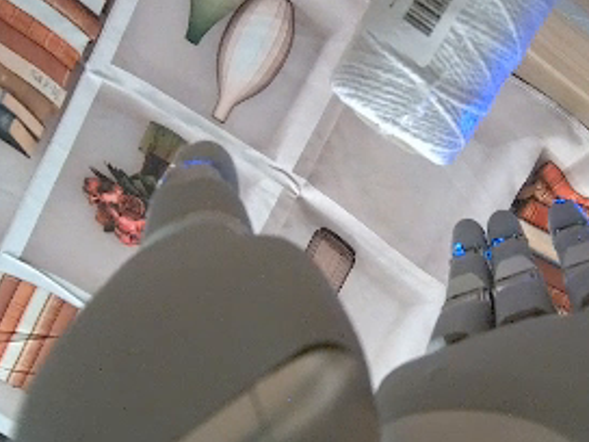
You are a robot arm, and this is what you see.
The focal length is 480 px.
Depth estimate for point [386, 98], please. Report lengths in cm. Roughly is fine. It's roughly 14 cm from the lens.
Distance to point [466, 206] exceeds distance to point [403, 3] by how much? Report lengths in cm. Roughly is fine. Estimated 29 cm.
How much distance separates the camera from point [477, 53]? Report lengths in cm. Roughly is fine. That's 13 cm.
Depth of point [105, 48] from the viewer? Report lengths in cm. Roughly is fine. Roughly 48 cm from the viewpoint.
